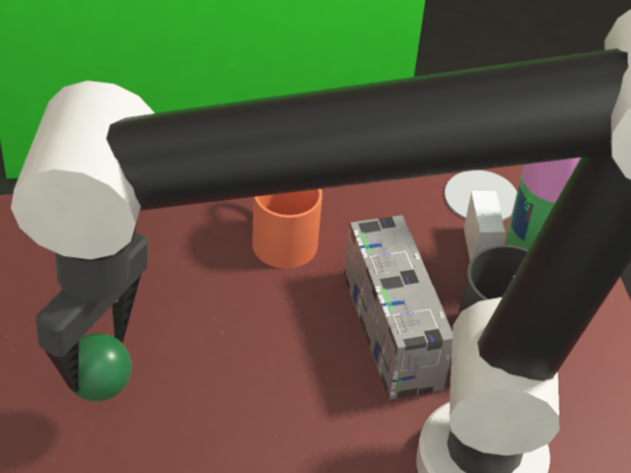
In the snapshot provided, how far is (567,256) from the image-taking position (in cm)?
101.2

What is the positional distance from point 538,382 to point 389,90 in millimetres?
326

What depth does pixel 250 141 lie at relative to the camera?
963mm

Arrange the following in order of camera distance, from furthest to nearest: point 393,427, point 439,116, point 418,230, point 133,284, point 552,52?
point 552,52
point 418,230
point 393,427
point 133,284
point 439,116

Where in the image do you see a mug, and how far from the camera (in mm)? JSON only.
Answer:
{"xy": [287, 232], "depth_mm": 1415}

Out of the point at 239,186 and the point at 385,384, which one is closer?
the point at 239,186

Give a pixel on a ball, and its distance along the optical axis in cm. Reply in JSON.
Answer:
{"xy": [102, 367], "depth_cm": 120.4}

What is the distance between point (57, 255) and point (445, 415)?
0.436 m

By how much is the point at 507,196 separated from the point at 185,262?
1.332ft

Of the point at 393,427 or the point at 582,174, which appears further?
the point at 393,427

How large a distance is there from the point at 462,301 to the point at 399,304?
7.8 cm

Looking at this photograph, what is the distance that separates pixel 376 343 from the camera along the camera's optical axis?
135.5 cm

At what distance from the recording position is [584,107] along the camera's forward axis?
904mm

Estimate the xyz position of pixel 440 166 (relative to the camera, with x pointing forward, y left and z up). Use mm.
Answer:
(948, -93, 53)

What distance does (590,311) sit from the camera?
1.056 m

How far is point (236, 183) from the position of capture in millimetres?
979

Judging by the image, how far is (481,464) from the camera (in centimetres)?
121.7

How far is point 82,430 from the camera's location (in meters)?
1.288

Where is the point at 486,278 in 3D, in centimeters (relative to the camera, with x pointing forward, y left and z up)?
(138.7, -18.7, -4.6)
